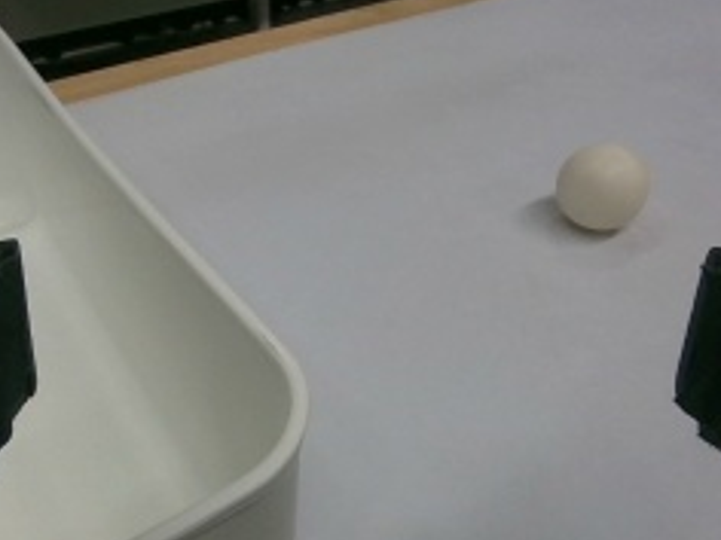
point [74, 376] camera distance ... 23.8 centimetres
true distance point [365, 532] to point [74, 376] ... 12.0 centimetres
point [365, 532] camera depth ... 19.9 centimetres
Euclidean point [487, 392]–point [276, 120] ... 23.5 centimetres
greater camera distance (point [276, 120], point [435, 291]) ... point [276, 120]
closest between point [218, 257] and point [392, 10] ... point [218, 257]
